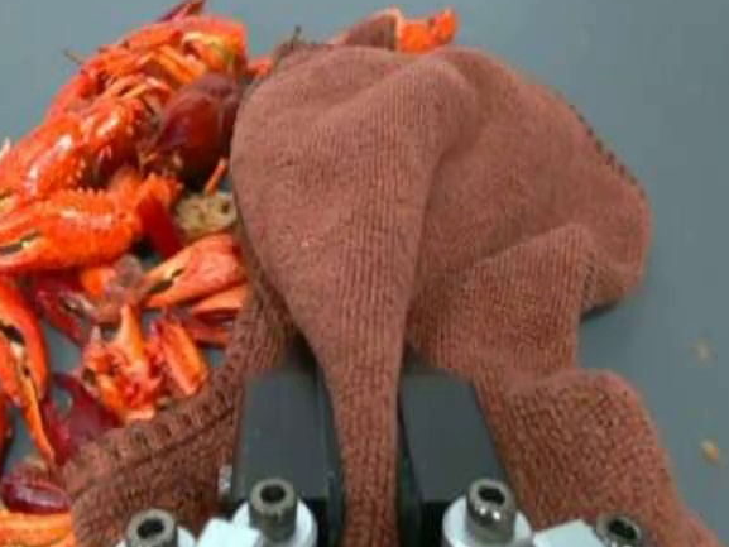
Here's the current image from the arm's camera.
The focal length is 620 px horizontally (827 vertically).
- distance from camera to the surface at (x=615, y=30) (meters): 0.311
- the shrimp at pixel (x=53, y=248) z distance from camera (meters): 0.176
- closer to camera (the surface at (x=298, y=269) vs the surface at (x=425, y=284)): surface at (x=298, y=269)
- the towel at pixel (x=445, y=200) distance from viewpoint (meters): 0.155
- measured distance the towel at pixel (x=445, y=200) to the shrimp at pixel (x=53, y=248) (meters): 0.114
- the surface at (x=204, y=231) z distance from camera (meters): 0.195
